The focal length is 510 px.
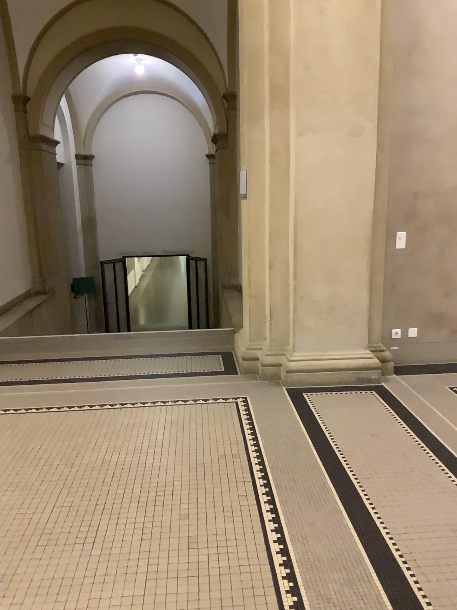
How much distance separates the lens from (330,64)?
12.6 feet

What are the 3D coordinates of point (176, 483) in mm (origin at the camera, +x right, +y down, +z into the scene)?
(-289, 1040, 2846)

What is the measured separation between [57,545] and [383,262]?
10.9ft

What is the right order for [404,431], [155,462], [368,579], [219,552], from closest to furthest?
[368,579], [219,552], [155,462], [404,431]

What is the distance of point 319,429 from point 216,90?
329 cm

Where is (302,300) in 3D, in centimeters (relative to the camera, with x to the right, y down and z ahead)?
(62, 2, 422)

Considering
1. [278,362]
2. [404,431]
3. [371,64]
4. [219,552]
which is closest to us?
[219,552]

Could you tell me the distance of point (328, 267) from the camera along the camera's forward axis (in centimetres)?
418

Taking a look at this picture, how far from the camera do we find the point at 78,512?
8.53 feet

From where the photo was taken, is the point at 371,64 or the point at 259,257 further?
the point at 259,257

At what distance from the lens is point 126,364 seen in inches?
187

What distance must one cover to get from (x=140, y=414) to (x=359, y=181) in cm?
250

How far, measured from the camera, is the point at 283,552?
2268mm

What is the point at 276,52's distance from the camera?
394 centimetres

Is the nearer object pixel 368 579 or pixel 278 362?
pixel 368 579

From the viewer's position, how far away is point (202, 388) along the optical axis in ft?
14.0

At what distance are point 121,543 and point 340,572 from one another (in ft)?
3.27

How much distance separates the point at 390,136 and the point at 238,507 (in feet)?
10.8

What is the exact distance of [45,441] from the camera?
338cm

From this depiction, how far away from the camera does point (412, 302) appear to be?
4.69 m

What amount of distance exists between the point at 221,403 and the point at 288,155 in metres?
2.03

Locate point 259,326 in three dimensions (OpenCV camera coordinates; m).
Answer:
(0.29, 0.25, 4.57)

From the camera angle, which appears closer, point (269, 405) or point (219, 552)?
point (219, 552)
